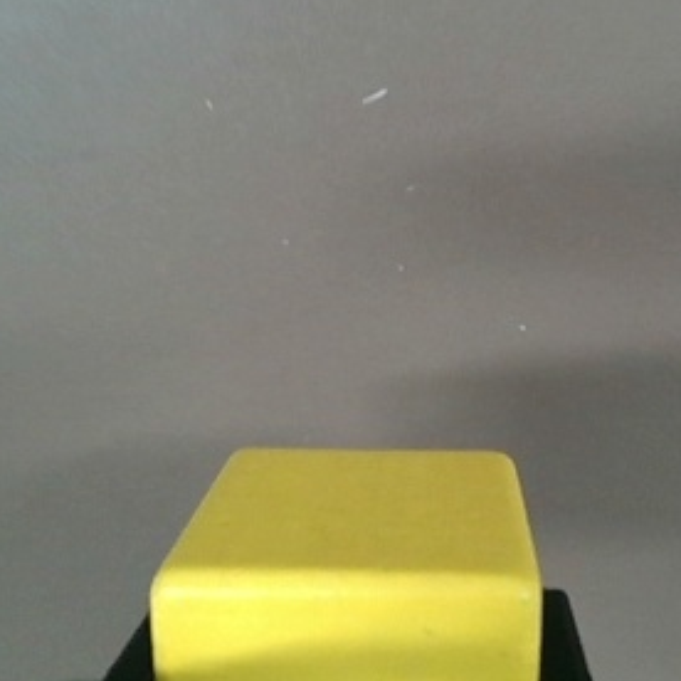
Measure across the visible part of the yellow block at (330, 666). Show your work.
True size ≈ 4.7 cm
Edges: (156, 666), (536, 666)
Size in pixels = 536 - 156 = 380 px
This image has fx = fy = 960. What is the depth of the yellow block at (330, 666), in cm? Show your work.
Depth = focal length * true size / size in pixels = 960 * 4.7 / 380 = 11.9 cm
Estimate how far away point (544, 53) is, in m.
0.229
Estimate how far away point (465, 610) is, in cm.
11.5
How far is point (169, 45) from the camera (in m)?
0.227
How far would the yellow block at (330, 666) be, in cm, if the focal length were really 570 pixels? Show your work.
Depth = focal length * true size / size in pixels = 570 * 4.7 / 380 = 7.0 cm
